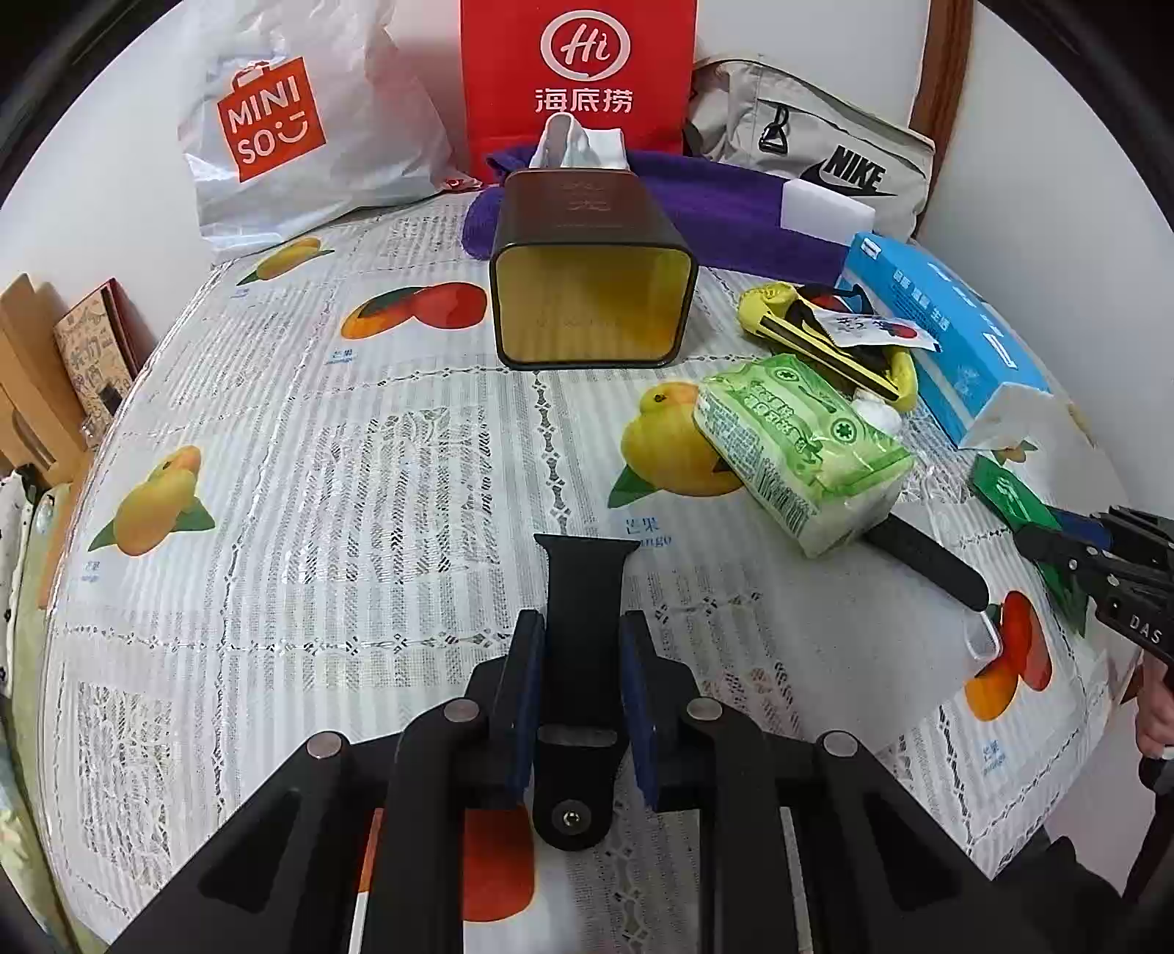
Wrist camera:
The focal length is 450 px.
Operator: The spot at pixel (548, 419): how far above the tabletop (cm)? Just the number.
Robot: 0.0
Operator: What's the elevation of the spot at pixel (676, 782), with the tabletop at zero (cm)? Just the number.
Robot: 5.2
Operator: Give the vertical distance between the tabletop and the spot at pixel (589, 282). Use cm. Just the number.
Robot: 4.3
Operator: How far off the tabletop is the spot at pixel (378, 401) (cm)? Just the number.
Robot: 0.0
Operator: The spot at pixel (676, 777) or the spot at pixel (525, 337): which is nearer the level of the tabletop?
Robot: spot at pixel (525, 337)
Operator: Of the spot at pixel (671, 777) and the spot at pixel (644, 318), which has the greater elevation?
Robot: spot at pixel (671, 777)
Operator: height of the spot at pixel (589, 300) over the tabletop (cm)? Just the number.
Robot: 3.4
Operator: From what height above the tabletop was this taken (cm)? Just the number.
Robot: 12.8
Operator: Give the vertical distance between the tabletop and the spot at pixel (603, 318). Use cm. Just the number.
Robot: 2.5
